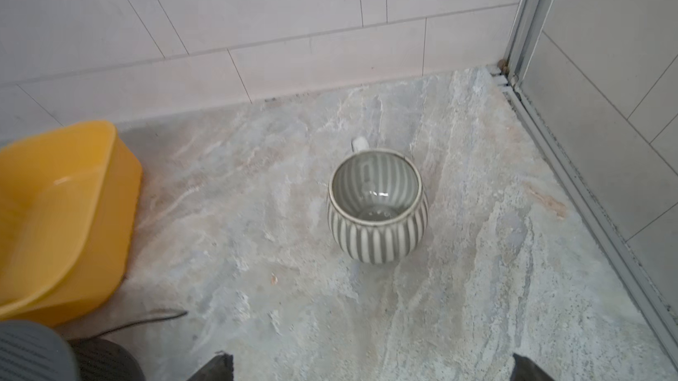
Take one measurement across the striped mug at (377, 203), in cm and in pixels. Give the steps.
Physical span: about 10.5 cm
Edges: (355, 259), (399, 152)
Apparent span = sqrt((399 - 355)^2 + (259 - 152)^2) = 116 px
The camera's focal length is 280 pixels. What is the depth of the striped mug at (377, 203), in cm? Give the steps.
Distance = focal length * physical span / apparent span = 280 * 10.5 / 116 = 25.3 cm
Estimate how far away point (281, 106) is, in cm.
45.5
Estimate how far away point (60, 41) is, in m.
0.40
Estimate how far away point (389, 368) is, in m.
0.24
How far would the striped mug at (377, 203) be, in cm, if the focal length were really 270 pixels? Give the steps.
Distance = focal length * physical span / apparent span = 270 * 10.5 / 116 = 24.4 cm
